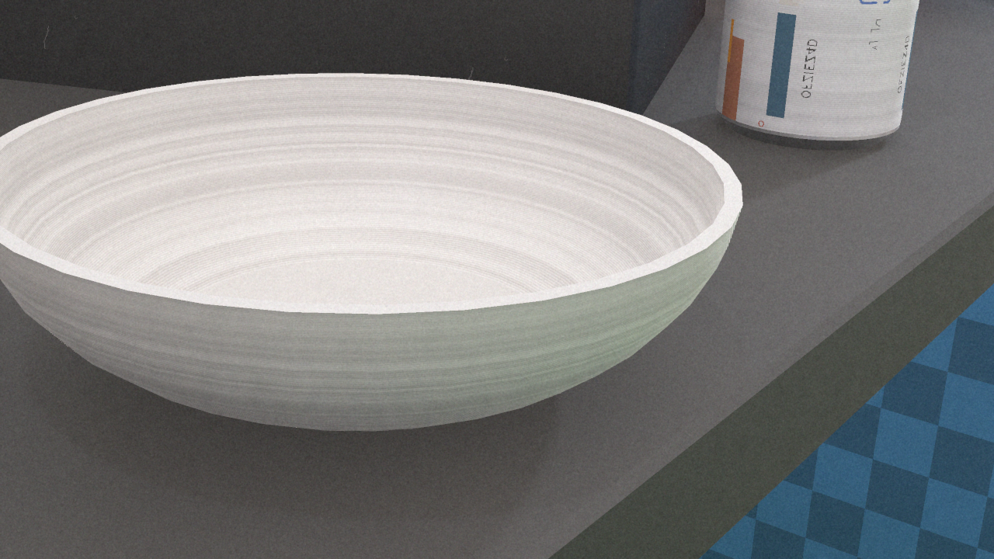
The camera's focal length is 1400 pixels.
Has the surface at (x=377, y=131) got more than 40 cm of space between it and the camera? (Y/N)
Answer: N
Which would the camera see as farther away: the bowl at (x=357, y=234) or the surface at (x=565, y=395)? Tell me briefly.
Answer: The bowl at (x=357, y=234).
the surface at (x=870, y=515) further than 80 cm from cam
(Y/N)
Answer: Y
